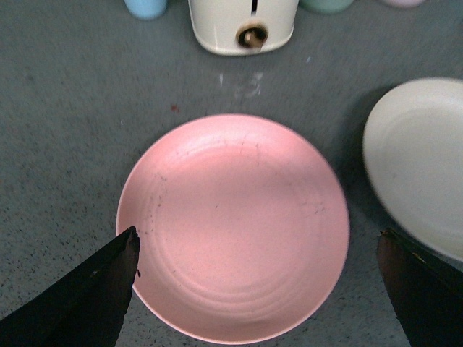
how much further forward from the gripper tips to the pink plate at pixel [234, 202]
Round it.
18 cm.
hand lined up w/ the pink plate to within 5 cm?
No.
